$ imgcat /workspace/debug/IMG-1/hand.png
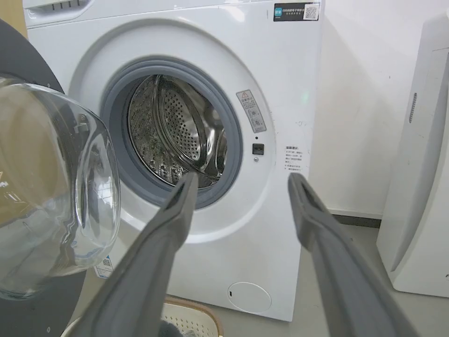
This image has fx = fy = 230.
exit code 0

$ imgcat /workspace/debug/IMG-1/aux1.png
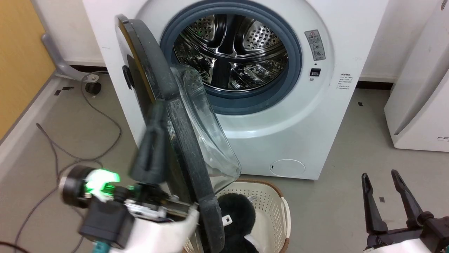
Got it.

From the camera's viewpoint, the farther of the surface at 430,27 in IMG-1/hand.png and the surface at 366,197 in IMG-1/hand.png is the surface at 366,197 in IMG-1/hand.png.
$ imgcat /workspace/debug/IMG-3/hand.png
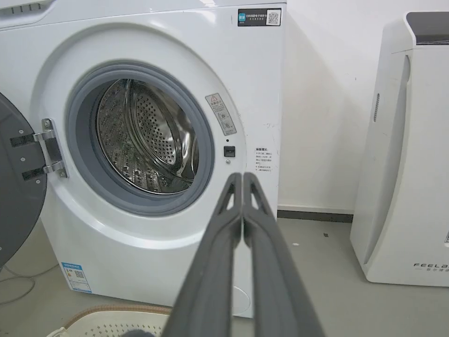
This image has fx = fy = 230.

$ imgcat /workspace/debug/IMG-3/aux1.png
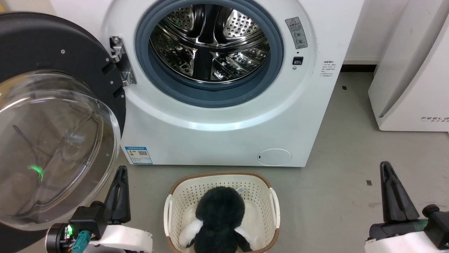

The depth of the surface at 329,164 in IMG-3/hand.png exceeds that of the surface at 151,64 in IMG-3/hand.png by four hundred eighty-two millimetres.
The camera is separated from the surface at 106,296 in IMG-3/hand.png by seven hundred thirteen millimetres.
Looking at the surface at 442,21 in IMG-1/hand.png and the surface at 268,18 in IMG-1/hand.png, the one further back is the surface at 442,21 in IMG-1/hand.png.
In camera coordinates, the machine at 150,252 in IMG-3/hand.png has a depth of five hundred seventy-three millimetres.
